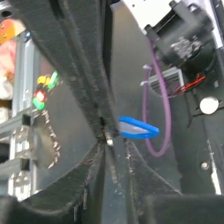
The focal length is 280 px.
<question>Compared with the spot at pixel column 220, row 153, is the spot at pixel column 63, row 159 farther from the camera?
A) Yes
B) No</question>
<answer>A</answer>
<question>Can you tell me which is farther away, the spot at pixel column 79, row 200 or the spot at pixel column 18, row 181?
A) the spot at pixel column 79, row 200
B) the spot at pixel column 18, row 181</question>
<answer>B</answer>
<question>I need to know: is the spot at pixel column 46, row 50 nearer the camera than the spot at pixel column 69, row 123 is?
A) Yes
B) No</question>
<answer>A</answer>
<question>Is the spot at pixel column 173, row 158 nearer than 200 mm to the camera or not?
A) No
B) Yes</question>
<answer>A</answer>
<question>How far is the spot at pixel column 220, row 153 away from the spot at pixel column 18, row 181?
A) 499 mm
B) 131 mm
C) 67 mm
D) 256 mm</question>
<answer>A</answer>
